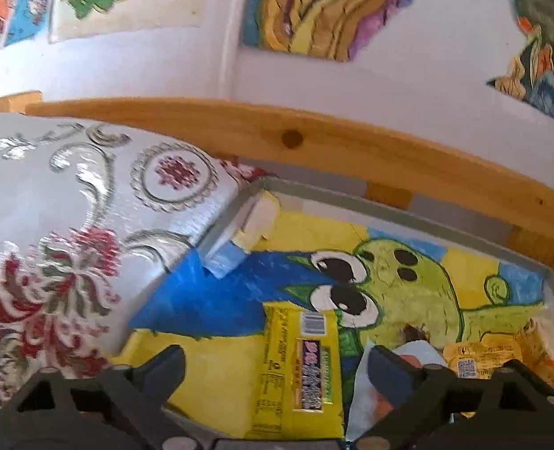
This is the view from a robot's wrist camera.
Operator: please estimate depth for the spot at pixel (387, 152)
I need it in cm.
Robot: Approximately 30.2 cm.
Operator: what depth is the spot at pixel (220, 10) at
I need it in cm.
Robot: Approximately 32.6 cm.
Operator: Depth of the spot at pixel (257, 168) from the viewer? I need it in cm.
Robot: Approximately 32.9 cm.
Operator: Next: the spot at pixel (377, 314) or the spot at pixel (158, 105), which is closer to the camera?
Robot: The spot at pixel (377, 314).
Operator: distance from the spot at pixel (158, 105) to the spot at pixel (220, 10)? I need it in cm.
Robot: Approximately 13.9 cm.
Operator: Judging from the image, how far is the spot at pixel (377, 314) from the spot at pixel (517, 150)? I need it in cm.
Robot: Approximately 29.1 cm.
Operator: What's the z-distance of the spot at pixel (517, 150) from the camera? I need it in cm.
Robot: Approximately 32.5 cm.
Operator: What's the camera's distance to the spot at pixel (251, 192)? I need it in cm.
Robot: Approximately 31.4 cm.
